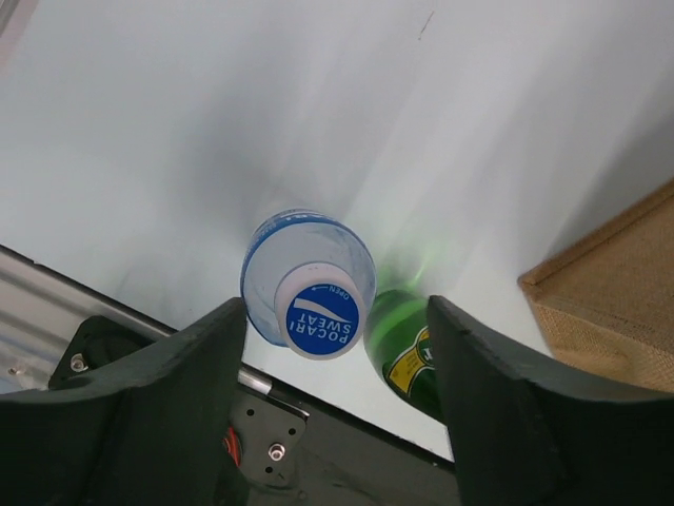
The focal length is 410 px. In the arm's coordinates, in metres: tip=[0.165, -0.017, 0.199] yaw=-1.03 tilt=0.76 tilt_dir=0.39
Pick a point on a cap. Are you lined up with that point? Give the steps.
Cap: pixel (319, 306)
Spot straight below the gripper: (335, 305)
Gap right in the image ≈ -0.007 m
Gap up in the image ≈ 0.003 m
Image right, in the arm's axes = (cos(yaw), sin(yaw)) = (cos(-1.03), sin(-1.03)) = (0.515, -0.857)
Image up, in the arm's axes = (-sin(yaw), cos(yaw)) = (0.857, 0.515)
Move = gap right · image right + gap up · image up = -0.007 · (0.515, -0.857) + 0.003 · (0.857, 0.515) = (-0.001, 0.008) m
New position = tip + move = (0.165, -0.017) + (-0.001, 0.008) = (0.164, -0.009) m
Length of the move = √((-0.001)² + 0.008²) = 0.008 m
Lined up (within 0.02 m)? 0.008 < 0.02, so yes
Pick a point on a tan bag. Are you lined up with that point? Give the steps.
Tan bag: pixel (600, 297)
Spot straight below the gripper: (335, 305)
Gap right in the image ≈ 0.217 m
Gap up in the image ≈ -0.036 m
Image right, in the arm's axes = (cos(yaw), sin(yaw)) = (cos(-1.03), sin(-1.03)) = (0.515, -0.857)
Image up, in the arm's axes = (-sin(yaw), cos(yaw)) = (0.857, 0.515)
Move = gap right · image right + gap up · image up = 0.217 · (0.515, -0.857) + (-0.036) · (0.857, 0.515) = (0.081, -0.205) m
New position = tip + move = (0.165, -0.017) + (0.081, -0.205) = (0.246, -0.222) m
Length of the move = √(0.081² + (-0.205)²) = 0.220 m
Lined up (within 0.02 m)? 0.220 ≥ 0.02, so no
